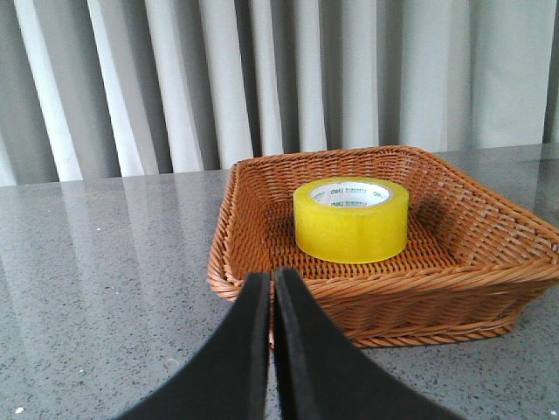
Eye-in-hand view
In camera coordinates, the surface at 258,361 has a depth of 7.2 cm.
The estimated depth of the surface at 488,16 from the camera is 71.9 cm.
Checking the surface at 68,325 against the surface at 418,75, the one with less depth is the surface at 68,325.
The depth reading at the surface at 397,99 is 77.8 cm.
